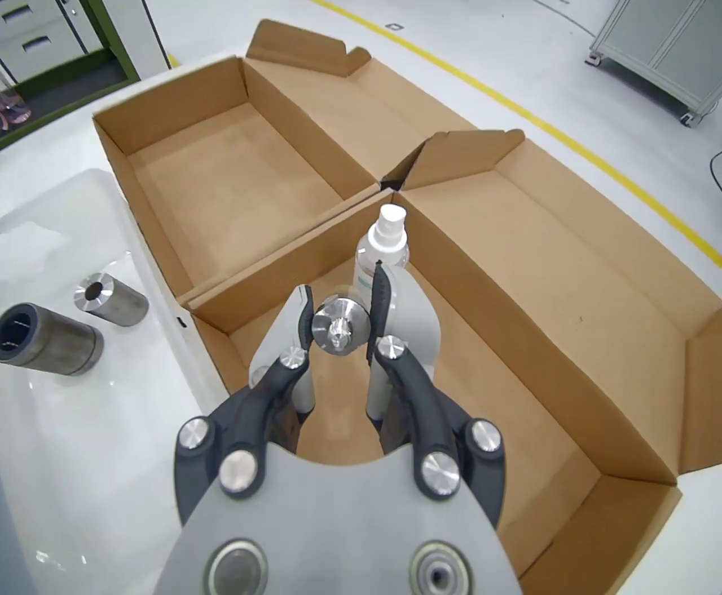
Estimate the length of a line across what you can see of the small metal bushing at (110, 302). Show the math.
Physical span ≈ 3.9 cm
Edge pixels: (104, 319), (119, 281)
Apparent span = √((119 − 104)² + (319 − 281)²) = 41 px
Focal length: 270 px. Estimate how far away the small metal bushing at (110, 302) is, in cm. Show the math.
Depth = focal length × physical span ÷ apparent span = 270 × 3.9 ÷ 41 = 25.7 cm
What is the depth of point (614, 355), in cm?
20.9
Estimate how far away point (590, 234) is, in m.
0.320
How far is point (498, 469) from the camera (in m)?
0.063
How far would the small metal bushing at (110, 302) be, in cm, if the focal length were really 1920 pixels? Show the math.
Depth = focal length × physical span ÷ apparent span = 1920 × 3.9 ÷ 41 = 182.6 cm
